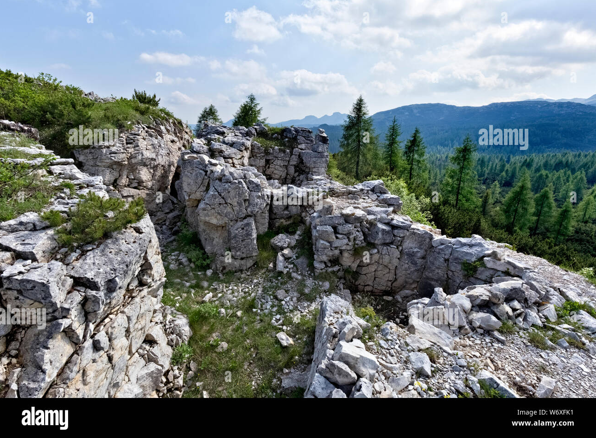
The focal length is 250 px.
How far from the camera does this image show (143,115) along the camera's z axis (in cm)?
1872

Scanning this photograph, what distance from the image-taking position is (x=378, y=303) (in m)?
14.2

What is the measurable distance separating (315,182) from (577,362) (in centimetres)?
1685

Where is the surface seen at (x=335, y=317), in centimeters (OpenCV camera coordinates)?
(141, 371, 940)

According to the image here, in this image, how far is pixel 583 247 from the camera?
45011 mm

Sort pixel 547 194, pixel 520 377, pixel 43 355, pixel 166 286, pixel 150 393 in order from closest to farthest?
pixel 43 355 → pixel 520 377 → pixel 150 393 → pixel 166 286 → pixel 547 194

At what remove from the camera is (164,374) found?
30.7 feet

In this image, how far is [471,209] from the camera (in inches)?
1439

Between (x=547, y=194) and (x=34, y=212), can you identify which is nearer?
(x=34, y=212)

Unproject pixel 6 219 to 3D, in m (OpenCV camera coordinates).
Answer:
(-8.49, 0.02, 7.23)

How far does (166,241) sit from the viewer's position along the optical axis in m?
16.4

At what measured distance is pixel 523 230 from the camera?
43.2m

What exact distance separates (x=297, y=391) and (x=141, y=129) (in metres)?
18.6

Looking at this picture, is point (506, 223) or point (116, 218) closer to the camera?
point (116, 218)

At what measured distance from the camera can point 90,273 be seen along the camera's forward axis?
23.1 ft

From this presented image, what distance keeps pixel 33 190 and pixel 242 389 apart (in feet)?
33.3

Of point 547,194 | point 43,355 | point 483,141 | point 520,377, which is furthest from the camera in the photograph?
point 547,194

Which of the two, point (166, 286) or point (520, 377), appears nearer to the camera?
point (520, 377)

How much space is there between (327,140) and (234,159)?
11856mm

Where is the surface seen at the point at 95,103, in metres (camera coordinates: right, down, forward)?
(-14.78, -8.43, 18.14)

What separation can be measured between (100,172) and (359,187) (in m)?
17.2

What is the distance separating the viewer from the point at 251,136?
25116 mm

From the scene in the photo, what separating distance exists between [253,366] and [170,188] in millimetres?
15003
